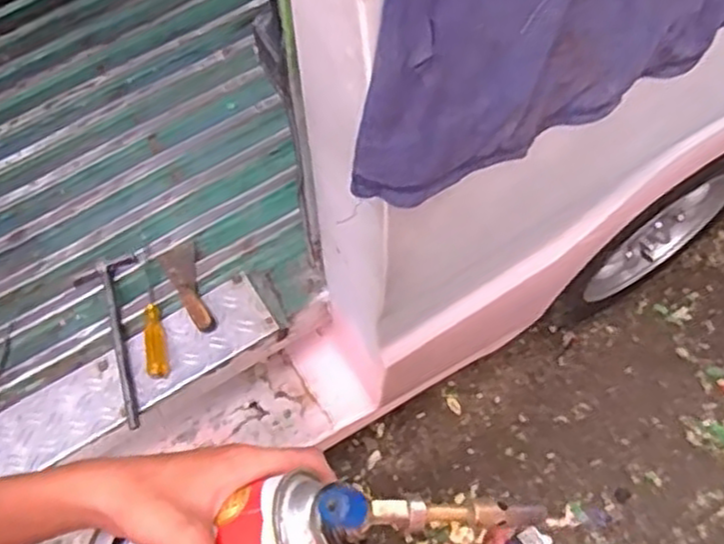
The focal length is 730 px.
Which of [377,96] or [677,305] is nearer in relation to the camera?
[377,96]

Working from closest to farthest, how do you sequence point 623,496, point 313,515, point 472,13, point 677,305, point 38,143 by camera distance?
point 313,515 < point 472,13 < point 38,143 < point 623,496 < point 677,305

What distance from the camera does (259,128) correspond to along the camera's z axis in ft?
3.765

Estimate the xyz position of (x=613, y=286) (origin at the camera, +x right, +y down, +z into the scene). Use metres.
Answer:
(0.496, 0.029, 1.508)

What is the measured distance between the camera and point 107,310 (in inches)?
39.65

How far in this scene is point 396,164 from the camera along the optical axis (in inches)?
21.59

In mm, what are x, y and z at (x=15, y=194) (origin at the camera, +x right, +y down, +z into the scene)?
(-543, -121, 1090)

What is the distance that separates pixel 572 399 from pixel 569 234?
657mm

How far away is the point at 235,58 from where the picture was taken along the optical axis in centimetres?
120.3

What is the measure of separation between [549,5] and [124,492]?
0.423 meters

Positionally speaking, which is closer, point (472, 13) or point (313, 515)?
point (313, 515)

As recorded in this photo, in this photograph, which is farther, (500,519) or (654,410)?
(654,410)

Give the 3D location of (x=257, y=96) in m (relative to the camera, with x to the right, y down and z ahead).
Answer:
(-0.171, -0.286, 1.171)

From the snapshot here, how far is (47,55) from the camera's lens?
1209 mm

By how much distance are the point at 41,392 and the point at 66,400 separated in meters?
0.039

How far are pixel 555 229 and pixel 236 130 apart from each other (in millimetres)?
519

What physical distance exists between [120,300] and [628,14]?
0.735m

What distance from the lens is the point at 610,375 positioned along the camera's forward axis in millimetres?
1566

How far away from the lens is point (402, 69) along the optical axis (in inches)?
19.24

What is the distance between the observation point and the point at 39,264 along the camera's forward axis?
1043 mm

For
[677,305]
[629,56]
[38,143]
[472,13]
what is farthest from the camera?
[677,305]

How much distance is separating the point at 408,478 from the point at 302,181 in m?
0.795

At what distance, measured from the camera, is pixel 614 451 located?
4.880 feet
